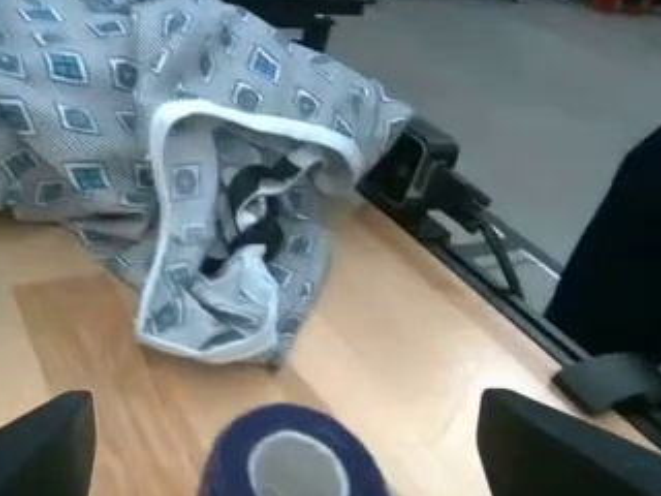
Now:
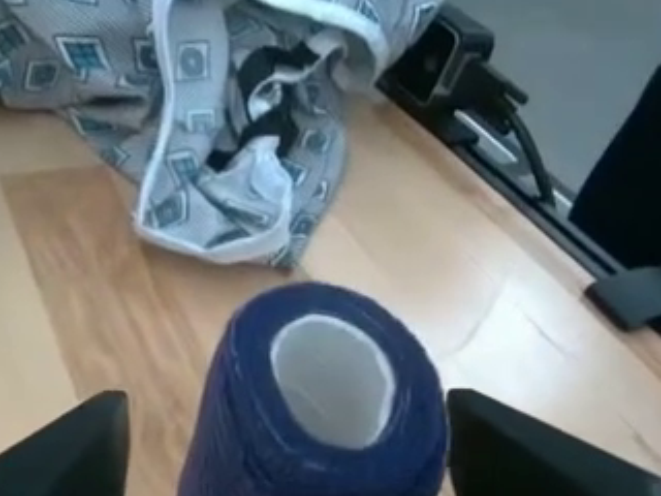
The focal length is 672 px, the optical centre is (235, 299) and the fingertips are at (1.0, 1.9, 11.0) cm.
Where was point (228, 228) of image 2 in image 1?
[220, 330]
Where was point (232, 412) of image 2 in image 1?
out of view
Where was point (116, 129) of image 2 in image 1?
[117, 240]
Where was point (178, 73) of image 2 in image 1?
[173, 193]
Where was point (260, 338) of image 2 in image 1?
[241, 452]
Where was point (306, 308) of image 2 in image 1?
[278, 425]
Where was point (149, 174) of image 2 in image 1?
[148, 285]
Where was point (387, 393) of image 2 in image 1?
out of view
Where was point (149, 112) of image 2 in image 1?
[147, 225]
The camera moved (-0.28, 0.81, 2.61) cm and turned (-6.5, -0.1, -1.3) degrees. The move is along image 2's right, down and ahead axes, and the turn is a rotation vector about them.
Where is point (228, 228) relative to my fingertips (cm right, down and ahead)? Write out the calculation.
Match in image 1: (220, 330)
Lens distortion: small
Corrected for the turn = (220, 330) rotated by (6.5, 0.1, 1.3) degrees = (221, 253)
Shift in y = 253 - 228 = 25 px
Pixels from centre = 253 - 299 = -46 px
Depth = (focal length · move down - pixels from centre · move ahead) / shift = (672 · 0.81 - (-46) · 2.61) / 25 = (544.32 - (-120.06)) / 25 = 664.38 / 25 = 26.6 cm
Right of the camera = (x - centre x) · depth / focal length = (228 - 235) · 26.6 / 672 = -0.3 cm
Down from the camera = (y - centre y) · depth / focal length = (228 - 299) · 26.6 / 672 = -2.8 cm
Offset = (right, down, depth) - fingertips = (-0.3, -2.8, 26.6) - (1.0, 1.9, 11.0) = (-1.3, -4.7, 15.6) cm
Between the fingers? no
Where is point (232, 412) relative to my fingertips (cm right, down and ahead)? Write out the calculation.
Match in image 1: out of view, so can't triangulate
Estimated depth ≈ 9.0 cm
Right of the camera = (x - centre x) · depth / focal length = (232 - 235) · 9.0 / 672 = 0.0 cm
Down from the camera = (y - centre y) · depth / focal length = (412 - 299) · 9.0 / 672 = 1.5 cm
Offset = (right, down, depth) - fingertips = (0.0, 1.5, 9.0) - (1.0, 1.9, 11.0) = (-1.0, -0.4, -2.0) cm
Between the fingers? maybe
